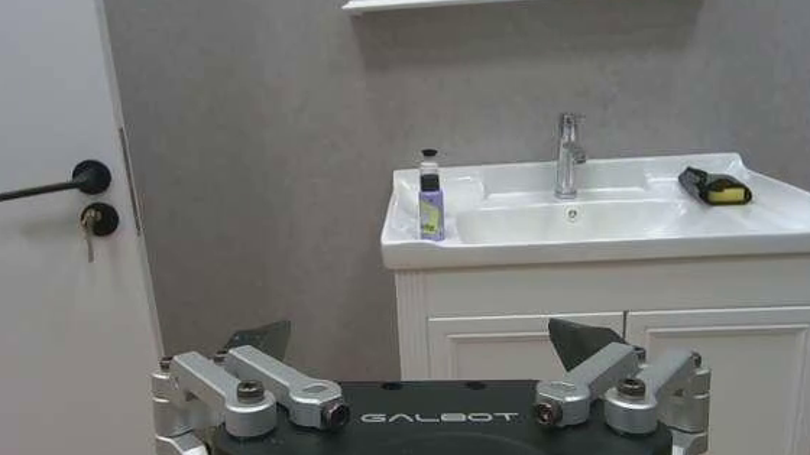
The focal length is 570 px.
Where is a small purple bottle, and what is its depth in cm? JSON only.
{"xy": [431, 207], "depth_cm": 102.7}
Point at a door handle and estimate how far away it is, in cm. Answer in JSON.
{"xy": [54, 187], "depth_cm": 80.0}
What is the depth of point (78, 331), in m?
0.88
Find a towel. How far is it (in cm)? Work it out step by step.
Position in the image: (715, 187)
Opposite edges: (677, 181), (751, 198)
Span in pixels = √((751 - 677)² + (198 - 181)²) = 76 px
Actual span ≈ 14.9 cm
Distance from the camera = focal length · actual span / span in pixels = 570 · 14.9 / 76 = 111.8 cm
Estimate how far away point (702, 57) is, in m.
1.28
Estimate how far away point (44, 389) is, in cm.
89.4
